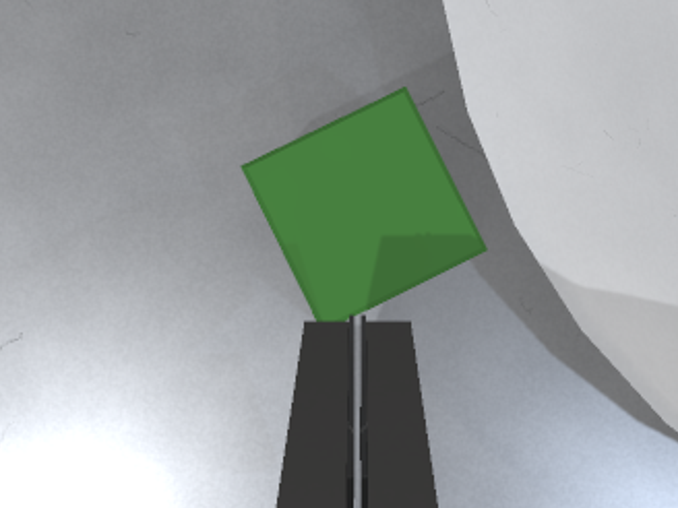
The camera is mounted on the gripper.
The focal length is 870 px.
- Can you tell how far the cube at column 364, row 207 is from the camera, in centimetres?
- 13.3 cm
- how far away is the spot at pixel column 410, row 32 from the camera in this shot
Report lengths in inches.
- 6.4 in
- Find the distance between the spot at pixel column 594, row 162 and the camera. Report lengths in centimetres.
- 14.6 cm
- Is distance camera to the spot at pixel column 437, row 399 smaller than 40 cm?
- yes
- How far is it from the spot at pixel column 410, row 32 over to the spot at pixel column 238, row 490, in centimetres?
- 9.0 cm
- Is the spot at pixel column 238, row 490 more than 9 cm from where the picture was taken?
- yes
